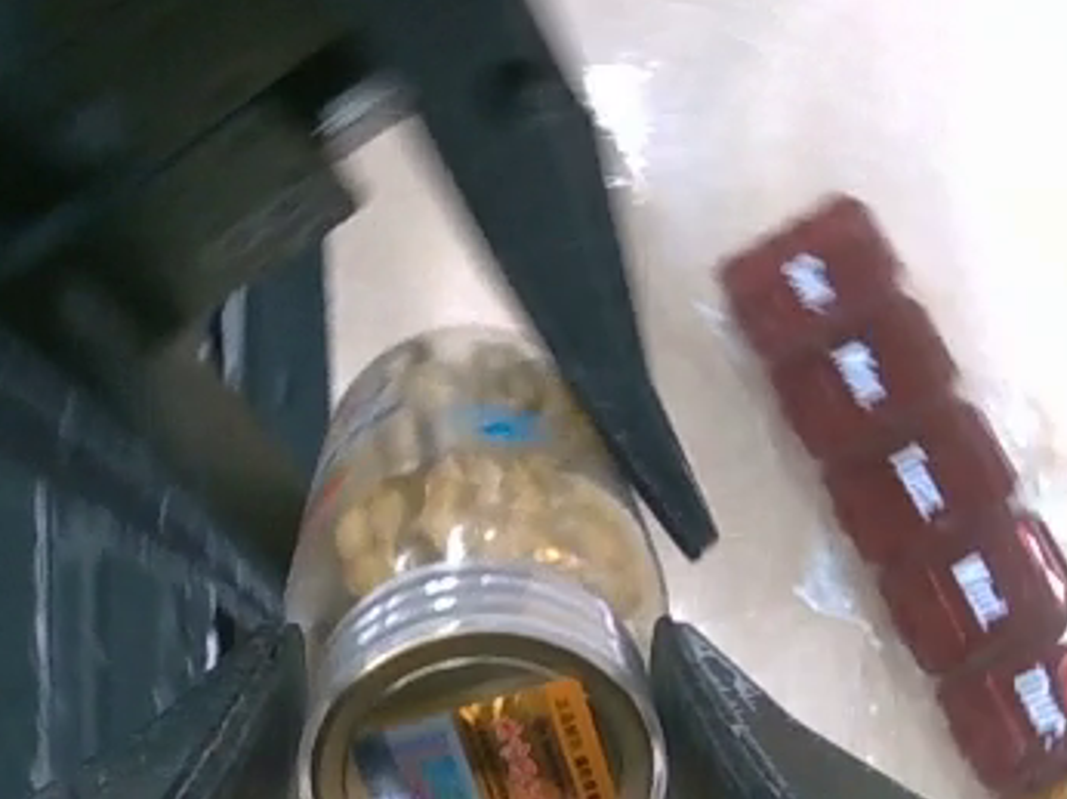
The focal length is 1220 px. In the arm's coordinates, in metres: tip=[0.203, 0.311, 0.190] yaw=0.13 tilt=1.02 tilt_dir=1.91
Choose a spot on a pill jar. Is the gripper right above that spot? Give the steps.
Pill jar: at (476, 584)
Spot straight below the gripper: (484, 649)
Gap right in the picture ≈ 0.006 m
Gap up in the picture ≈ 0.007 m
Picture right, in the arm's axes = (cos(yaw), sin(yaw)) = (cos(0.13), sin(0.13)) = (0.992, 0.130)
Picture up, in the arm's axes = (-sin(yaw), cos(yaw)) = (-0.130, 0.992)
Move = gap right × picture right + gap up × picture up = 0.006 × (0.992, 0.130) + 0.007 × (-0.130, 0.992) = (0.005, 0.008) m
Goal = tip + move = (0.203, 0.311) + (0.005, 0.008) = (0.208, 0.319) m
Length of the move = √(0.005² + 0.008²) = 0.009 m
Lined up (within 0.02 m)? 0.009 < 0.02, so yes
